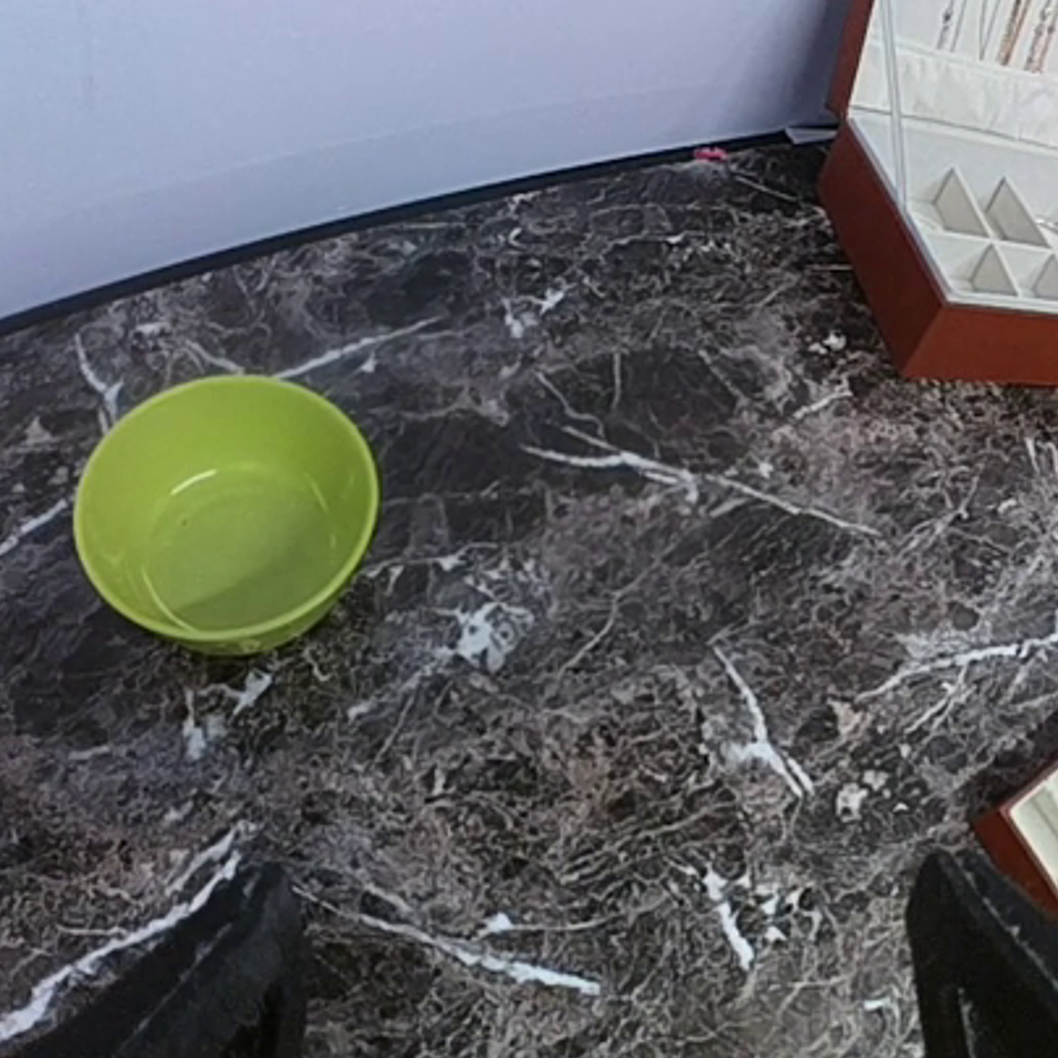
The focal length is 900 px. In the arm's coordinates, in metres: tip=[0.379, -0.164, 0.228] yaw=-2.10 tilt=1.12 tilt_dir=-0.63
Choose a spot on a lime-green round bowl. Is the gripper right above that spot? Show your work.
Lime-green round bowl: pixel (231, 498)
Spot straight below the gripper: (486, 1013)
Offset right in the image ≈ -0.115 m
Offset up in the image ≈ 0.184 m
Image right, in the arm's axes = (cos(yaw), sin(yaw)) = (cos(-2.10), sin(-2.10)) = (-0.505, -0.863)
Image up, in the arm's axes = (-sin(yaw), cos(yaw)) = (0.863, -0.505)
Move = offset right × image right + offset up × image up = -0.115 × (-0.505, -0.863) + 0.184 × (0.863, -0.505) = (0.217, 0.006) m
New position = tip + move = (0.379, -0.164) + (0.217, 0.006) = (0.596, -0.158) m
Distance to move = √(0.217² + 0.006²) = 0.217 m
Lined up (within 0.02 m)? 0.217 ≥ 0.02, so no
